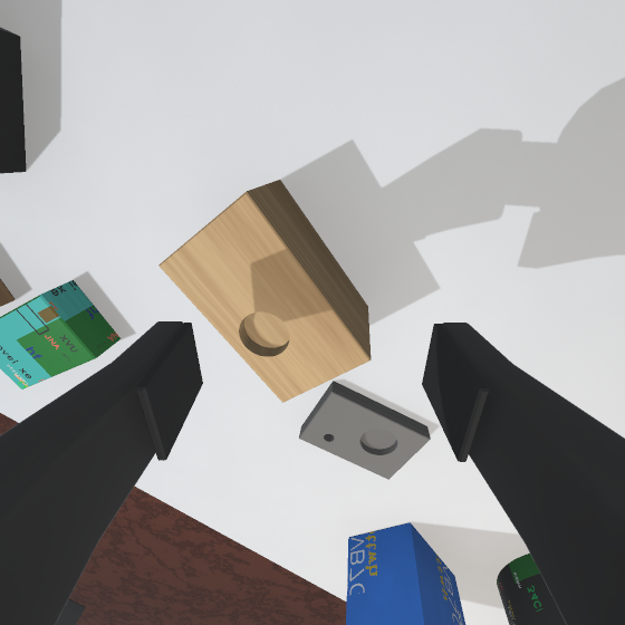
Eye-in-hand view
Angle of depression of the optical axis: 62°
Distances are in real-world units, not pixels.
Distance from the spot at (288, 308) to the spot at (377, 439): 4.7 in
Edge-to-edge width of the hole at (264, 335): 0.8 in
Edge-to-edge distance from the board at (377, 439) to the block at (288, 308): 1.2 in
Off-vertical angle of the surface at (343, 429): 90°
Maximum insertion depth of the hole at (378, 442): 0.2 in
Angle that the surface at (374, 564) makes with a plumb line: 0°
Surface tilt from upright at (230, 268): 90°
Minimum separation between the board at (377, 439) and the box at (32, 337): 4.8 in
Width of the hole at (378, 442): 0.8 in
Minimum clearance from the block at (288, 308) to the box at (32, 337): 3.4 in
